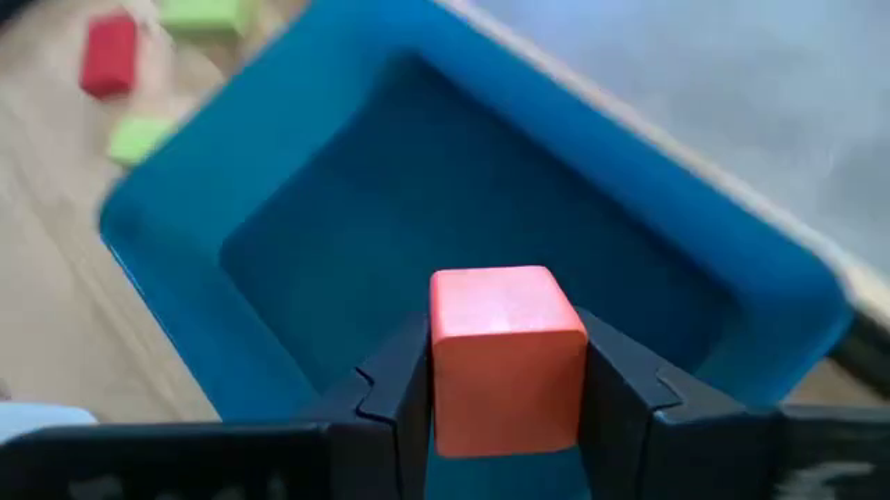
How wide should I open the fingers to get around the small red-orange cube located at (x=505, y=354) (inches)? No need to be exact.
Probably around 1 in.

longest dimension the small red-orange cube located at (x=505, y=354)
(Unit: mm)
About 43 mm.

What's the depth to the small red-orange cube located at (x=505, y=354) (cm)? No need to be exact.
It's roughly 8 cm from the lens.

